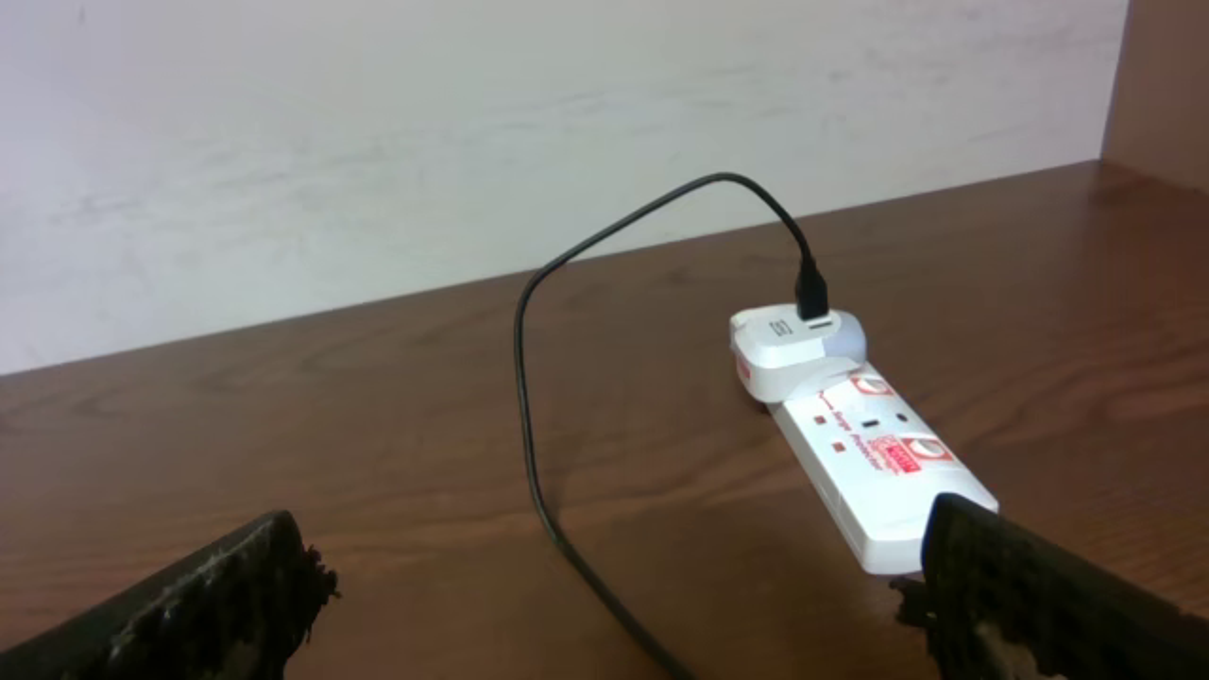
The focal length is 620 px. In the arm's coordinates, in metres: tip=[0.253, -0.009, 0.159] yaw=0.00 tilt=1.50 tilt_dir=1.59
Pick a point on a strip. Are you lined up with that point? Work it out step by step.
Strip: pixel (860, 444)
Going straight down, the gripper lands: below the picture
Gap right in the picture ≈ 0.106 m
Gap up in the picture ≈ 0.179 m
Picture right, in the arm's axes = (cos(yaw), sin(yaw)) = (cos(0.00), sin(0.00)) = (1.000, 0.000)
Picture up, in the arm's axes = (-sin(yaw), cos(yaw)) = (0.000, 1.000)
Move = gap right × picture right + gap up × picture up = 0.106 × (1.000, 0.000) + 0.179 × (0.000, 1.000) = (0.106, 0.179) m
Goal = tip + move = (0.253, -0.009) + (0.106, 0.179) = (0.359, 0.170) m
Length of the move = √(0.106² + 0.179²) = 0.208 m
Lined up (within 0.02 m)? 0.208 ≥ 0.02, so no
